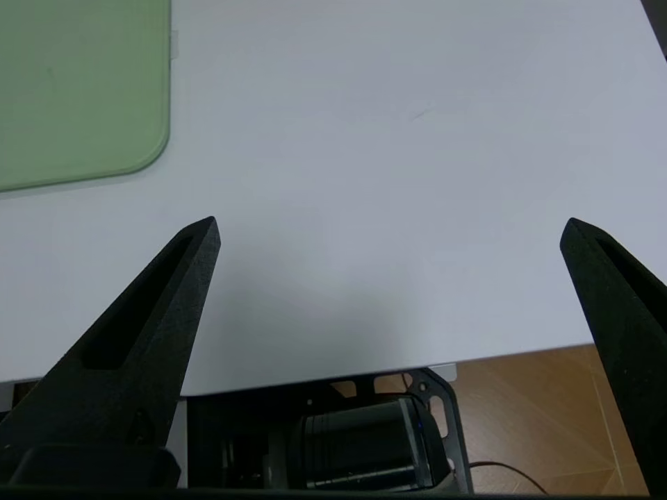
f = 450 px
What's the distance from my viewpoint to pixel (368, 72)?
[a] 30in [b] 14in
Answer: [b]
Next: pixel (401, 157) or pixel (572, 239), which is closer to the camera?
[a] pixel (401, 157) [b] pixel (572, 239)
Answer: [b]
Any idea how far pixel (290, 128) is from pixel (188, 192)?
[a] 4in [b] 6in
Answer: [a]
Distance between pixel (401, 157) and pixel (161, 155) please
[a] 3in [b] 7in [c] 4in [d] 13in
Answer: [b]
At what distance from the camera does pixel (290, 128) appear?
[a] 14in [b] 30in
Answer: [a]
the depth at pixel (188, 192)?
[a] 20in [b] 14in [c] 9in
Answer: [b]
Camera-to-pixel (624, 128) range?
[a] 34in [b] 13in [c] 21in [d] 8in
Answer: [b]
